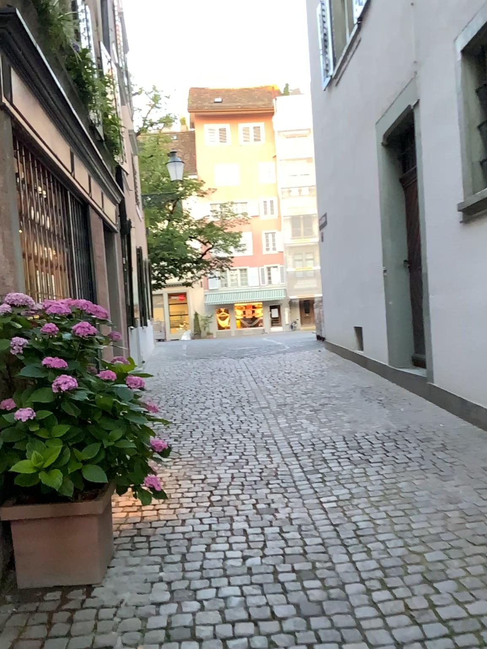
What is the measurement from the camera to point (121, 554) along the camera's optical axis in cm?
335

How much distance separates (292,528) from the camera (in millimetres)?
3591

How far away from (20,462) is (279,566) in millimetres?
1281

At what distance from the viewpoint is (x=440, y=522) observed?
348cm

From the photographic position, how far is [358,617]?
2.61 m

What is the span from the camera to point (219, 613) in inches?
106

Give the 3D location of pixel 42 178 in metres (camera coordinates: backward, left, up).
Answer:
(-4.35, 1.28, 0.93)

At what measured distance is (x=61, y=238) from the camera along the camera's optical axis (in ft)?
15.4

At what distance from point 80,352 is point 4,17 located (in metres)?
1.71

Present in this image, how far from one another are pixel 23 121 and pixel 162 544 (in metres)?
2.45

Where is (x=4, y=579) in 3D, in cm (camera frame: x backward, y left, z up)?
(-296, 105, -112)

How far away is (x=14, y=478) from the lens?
9.88 feet

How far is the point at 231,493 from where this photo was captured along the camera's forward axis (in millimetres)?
4242

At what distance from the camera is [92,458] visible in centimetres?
291

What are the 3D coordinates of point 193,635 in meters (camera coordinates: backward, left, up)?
(-2.54, 0.19, -1.19)
